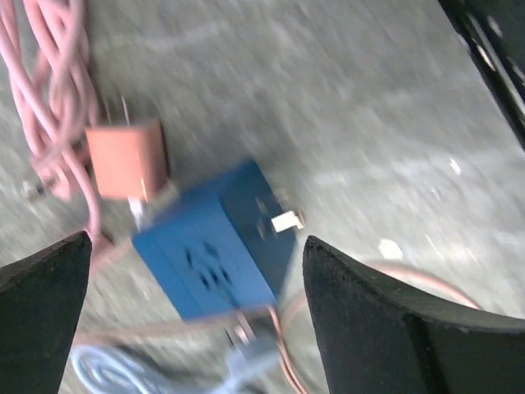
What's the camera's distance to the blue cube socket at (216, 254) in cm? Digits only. 16.5
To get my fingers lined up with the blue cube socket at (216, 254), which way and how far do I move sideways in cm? right by 0.8
